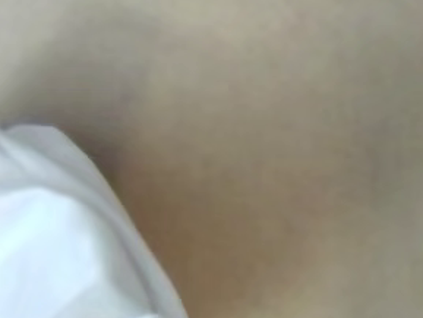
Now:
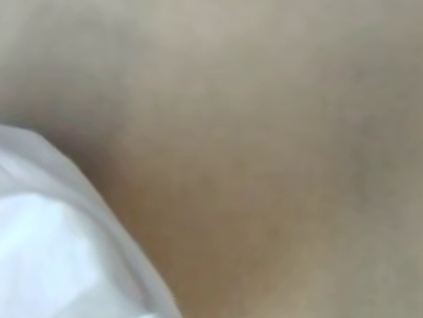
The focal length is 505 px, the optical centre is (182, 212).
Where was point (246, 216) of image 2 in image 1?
[264, 211]
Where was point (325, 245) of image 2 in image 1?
[339, 241]
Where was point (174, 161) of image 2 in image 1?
[197, 157]
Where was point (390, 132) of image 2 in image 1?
[401, 134]
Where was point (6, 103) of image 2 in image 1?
[34, 98]
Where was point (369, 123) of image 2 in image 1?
[382, 125]
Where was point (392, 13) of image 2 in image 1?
[406, 22]
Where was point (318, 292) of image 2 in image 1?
[331, 286]
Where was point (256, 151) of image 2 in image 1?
[275, 149]
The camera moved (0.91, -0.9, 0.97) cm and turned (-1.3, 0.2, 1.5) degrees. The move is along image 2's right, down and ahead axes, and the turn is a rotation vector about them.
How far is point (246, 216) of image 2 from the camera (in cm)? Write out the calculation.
Same point in image 1: (264, 211)
Lens distortion: small
Without the rotation = (264, 211) rotated by (1.3, -0.2, -1.5) degrees = (262, 197)
Disparity in y = 197 - 216 = -19 px
Pixels from centre = 197 - 212 = -15 px
Depth = (focal length · move down - pixels from centre · move ahead) / disparity = (505 · (-0.9) - (-15) · 0.97) / (-19) = (-454.5 - (-14.55)) / (-19) = -439.95 / (-19) = 23.2 cm
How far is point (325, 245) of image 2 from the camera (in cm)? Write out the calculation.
Same point in image 1: (339, 241)
Lens distortion: too large to triangulate
Depth by eye ≈ 22.9 cm
